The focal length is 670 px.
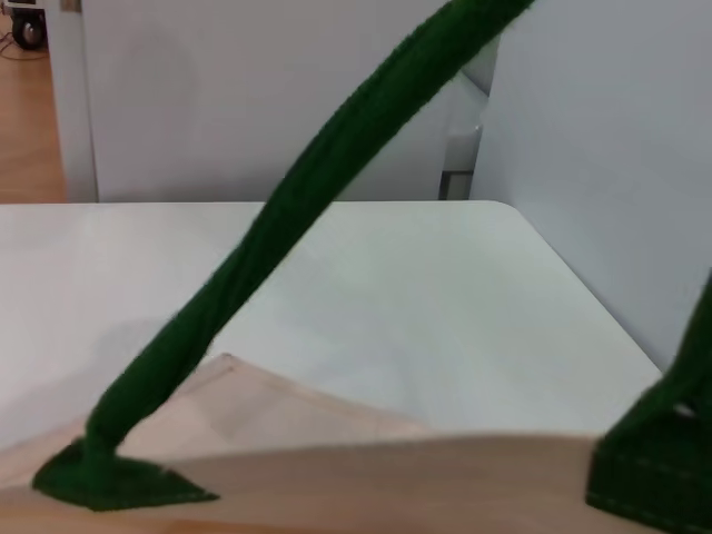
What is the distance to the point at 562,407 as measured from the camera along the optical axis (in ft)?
1.535

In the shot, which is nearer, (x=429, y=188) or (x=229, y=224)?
(x=229, y=224)

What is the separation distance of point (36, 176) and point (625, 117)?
190.1 cm

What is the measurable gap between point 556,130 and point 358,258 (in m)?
0.236

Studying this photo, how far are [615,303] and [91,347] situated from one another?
42.3 cm

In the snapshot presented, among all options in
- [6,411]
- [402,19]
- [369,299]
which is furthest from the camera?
[402,19]

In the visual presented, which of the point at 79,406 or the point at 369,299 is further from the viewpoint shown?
the point at 369,299

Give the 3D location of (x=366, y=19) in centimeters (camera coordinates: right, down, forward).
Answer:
(0.3, -24.7, 67.2)

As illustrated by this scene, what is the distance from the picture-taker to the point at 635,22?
1.780 ft

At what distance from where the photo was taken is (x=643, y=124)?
1.767 ft

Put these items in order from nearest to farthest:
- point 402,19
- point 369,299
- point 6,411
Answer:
point 6,411, point 369,299, point 402,19

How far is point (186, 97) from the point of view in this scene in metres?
0.671

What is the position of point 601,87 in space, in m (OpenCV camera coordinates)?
(0.206, -0.158, 0.590)

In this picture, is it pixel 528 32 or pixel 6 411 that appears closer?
pixel 6 411

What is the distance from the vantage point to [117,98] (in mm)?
656

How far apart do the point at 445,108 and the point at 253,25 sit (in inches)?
9.35

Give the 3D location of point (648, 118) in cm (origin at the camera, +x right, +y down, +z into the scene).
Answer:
(22.3, -11.8, 53.4)

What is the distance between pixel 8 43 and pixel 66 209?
2.886m

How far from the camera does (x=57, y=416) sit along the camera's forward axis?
1.353 ft

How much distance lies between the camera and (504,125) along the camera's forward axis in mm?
770

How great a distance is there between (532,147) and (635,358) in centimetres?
27.2

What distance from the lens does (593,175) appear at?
607 mm

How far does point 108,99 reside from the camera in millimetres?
655
